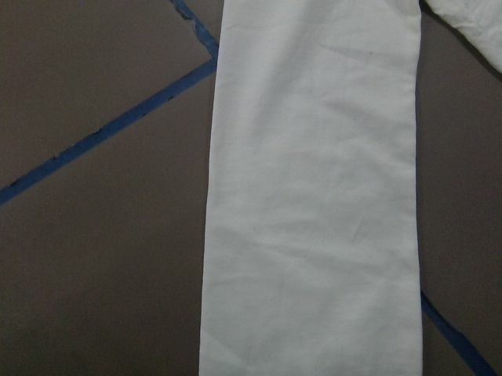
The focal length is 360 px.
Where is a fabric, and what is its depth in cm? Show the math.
Position in the image: (311, 290)
Endpoints: (209, 188), (414, 188)
Size in the image = 414 − 209 = 205 px
True size ≈ 12.7 cm
Distance = focal length × true size / size in the image = 360 × 12.7 / 205 = 22.3 cm
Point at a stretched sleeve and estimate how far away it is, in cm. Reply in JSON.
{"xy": [476, 19], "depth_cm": 25.2}
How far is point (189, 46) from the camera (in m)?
0.259
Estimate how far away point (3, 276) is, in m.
0.224
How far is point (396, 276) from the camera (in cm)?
21.3
